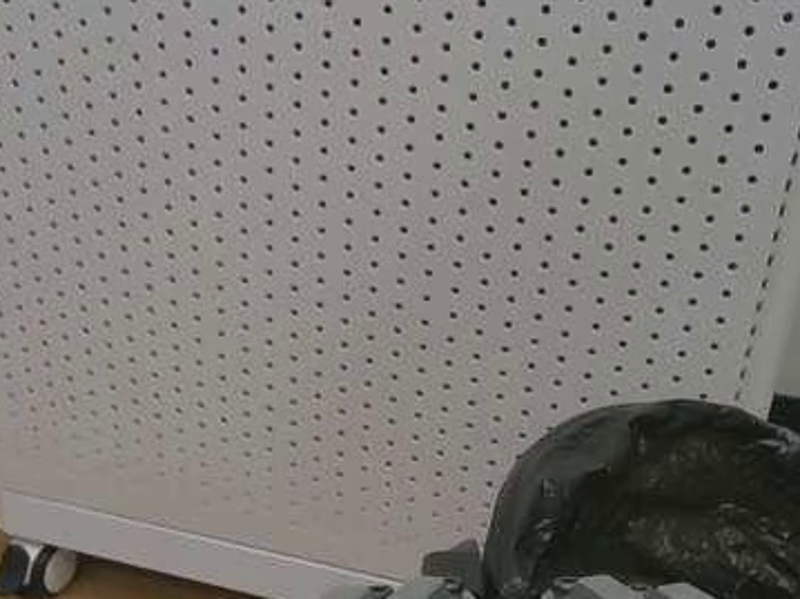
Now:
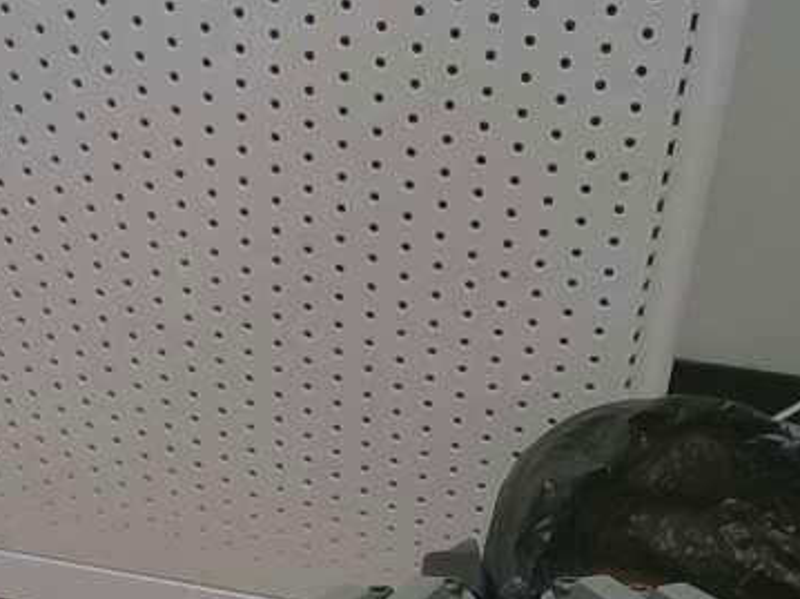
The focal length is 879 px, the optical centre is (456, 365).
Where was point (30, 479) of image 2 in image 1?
[188, 461]
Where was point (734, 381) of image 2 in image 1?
out of view
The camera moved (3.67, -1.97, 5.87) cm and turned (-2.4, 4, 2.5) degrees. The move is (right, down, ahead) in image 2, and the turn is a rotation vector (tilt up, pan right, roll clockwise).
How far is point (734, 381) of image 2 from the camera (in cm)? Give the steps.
In image 1: out of view, so can't triangulate
Depth by eye ≈ 100.3 cm
